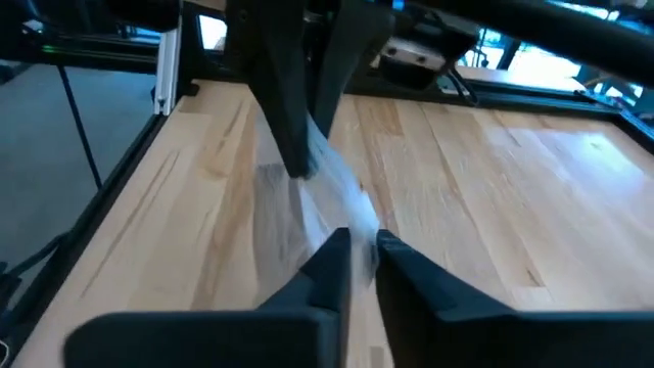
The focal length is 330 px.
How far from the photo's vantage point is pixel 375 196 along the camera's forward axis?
14.21 inches

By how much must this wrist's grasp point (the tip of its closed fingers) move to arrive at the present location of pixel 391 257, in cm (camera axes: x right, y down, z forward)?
(0.4, -0.1, -2.6)

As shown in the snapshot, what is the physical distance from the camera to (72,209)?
1186mm

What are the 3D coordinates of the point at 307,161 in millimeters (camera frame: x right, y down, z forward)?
(-11, -10, 140)

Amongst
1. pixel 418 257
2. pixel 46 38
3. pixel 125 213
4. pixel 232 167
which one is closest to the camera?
pixel 418 257

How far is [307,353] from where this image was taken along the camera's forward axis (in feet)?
0.119

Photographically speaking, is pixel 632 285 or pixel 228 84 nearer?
pixel 632 285

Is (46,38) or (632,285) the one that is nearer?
(632,285)

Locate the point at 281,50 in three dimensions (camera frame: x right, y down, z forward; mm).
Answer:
(-21, -54, 132)

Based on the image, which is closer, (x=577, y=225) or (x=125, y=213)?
(x=125, y=213)

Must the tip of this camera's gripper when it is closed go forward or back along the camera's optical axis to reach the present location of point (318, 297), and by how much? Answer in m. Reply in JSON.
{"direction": "back", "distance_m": 0.047}

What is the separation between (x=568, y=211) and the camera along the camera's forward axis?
15.26 inches

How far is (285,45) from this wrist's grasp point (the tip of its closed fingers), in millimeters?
84

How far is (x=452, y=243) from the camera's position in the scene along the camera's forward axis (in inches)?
12.80

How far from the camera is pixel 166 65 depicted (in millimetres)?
429

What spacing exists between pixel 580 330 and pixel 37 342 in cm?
29.5

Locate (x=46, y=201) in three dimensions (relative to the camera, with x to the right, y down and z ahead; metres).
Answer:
(-1.052, 0.059, 1.199)

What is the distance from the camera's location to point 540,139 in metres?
0.506

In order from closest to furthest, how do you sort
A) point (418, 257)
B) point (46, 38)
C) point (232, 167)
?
point (418, 257) → point (232, 167) → point (46, 38)

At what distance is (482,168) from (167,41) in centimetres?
44.4

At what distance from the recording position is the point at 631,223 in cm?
38.5

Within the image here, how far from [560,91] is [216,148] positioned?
62.4 centimetres

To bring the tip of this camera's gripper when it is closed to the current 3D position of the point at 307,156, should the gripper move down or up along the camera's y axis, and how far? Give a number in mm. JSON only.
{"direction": "up", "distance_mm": 31}

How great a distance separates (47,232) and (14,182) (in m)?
0.331

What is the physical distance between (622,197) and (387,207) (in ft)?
1.055

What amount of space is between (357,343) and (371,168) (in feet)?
0.686

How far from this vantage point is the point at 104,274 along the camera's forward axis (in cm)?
25.3
